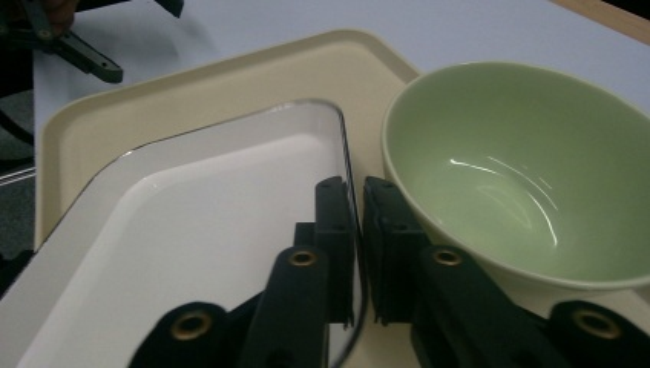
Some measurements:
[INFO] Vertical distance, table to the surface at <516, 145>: 0.02 m.
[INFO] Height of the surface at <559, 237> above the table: 0.00 m.
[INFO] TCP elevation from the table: 0.07 m.
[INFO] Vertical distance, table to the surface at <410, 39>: 0.00 m.
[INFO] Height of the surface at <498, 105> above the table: 0.04 m.
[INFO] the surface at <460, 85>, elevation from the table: 0.06 m.
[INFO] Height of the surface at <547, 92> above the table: 0.06 m.
